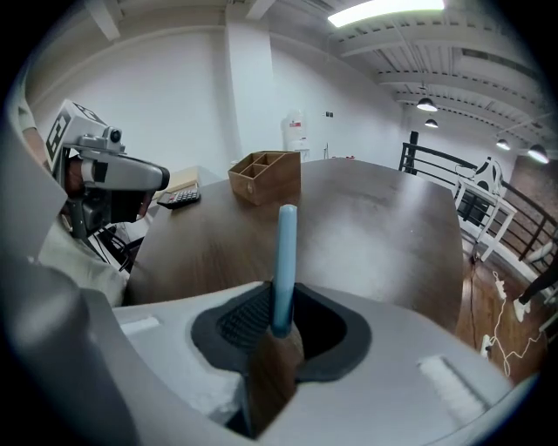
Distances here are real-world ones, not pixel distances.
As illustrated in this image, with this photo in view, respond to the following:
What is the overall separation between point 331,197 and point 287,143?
1866 millimetres

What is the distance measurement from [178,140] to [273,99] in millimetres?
1252

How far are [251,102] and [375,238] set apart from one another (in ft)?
5.908

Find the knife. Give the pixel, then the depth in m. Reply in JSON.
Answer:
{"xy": [285, 260], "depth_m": 0.104}

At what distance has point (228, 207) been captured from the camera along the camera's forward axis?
0.315m

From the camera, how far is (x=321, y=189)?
36.8 centimetres

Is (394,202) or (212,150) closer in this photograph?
(394,202)

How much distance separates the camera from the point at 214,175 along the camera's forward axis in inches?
63.20

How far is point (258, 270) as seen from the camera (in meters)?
0.158

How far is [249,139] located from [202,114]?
0.672m

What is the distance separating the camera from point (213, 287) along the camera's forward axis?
0.138 meters

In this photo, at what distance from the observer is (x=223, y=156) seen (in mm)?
1554

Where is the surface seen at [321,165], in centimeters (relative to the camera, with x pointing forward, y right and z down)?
(66.5, 20.6, -30.1)

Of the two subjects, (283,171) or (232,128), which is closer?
(283,171)

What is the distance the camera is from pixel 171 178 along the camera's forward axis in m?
0.949

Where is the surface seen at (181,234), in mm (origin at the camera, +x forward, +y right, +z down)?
(233, -206, 28)

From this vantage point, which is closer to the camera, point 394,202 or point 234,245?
point 234,245

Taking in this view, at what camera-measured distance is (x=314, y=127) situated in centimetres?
200.7
